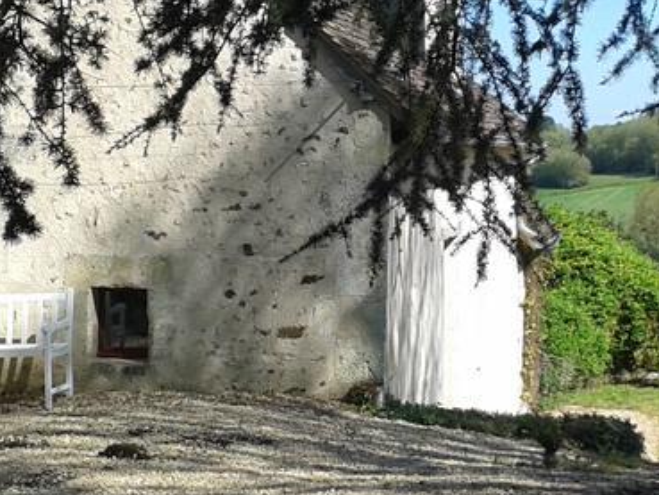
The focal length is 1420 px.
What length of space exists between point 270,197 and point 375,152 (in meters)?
0.98

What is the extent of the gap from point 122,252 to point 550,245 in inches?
148

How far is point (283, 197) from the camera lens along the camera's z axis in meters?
12.2

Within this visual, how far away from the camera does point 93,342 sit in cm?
1287

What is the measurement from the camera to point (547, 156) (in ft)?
17.5

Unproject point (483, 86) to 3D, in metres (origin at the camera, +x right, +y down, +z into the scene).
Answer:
(0.55, -0.58, 5.09)

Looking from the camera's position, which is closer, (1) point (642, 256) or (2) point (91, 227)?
(2) point (91, 227)

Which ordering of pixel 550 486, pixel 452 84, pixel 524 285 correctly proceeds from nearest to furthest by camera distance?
1. pixel 452 84
2. pixel 550 486
3. pixel 524 285

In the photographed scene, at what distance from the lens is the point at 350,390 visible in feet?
39.5

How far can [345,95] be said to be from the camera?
11958 millimetres

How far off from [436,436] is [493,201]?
544 centimetres

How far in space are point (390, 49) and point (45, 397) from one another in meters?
7.71

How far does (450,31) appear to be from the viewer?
16.2ft

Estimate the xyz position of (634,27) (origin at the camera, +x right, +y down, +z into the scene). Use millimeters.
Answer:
(1061, -766, 4854)

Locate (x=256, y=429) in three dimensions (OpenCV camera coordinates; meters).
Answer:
(-0.51, 1.29, 10.31)

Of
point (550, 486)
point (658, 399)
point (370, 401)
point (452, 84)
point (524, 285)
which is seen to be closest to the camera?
point (452, 84)

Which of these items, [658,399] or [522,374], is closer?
[522,374]

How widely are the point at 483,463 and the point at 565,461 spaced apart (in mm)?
547

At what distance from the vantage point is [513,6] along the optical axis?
492 cm

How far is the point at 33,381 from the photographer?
42.3 ft

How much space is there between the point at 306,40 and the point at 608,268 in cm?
1801

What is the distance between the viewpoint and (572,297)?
21.6 meters

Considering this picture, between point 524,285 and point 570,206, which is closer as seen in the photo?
point 524,285
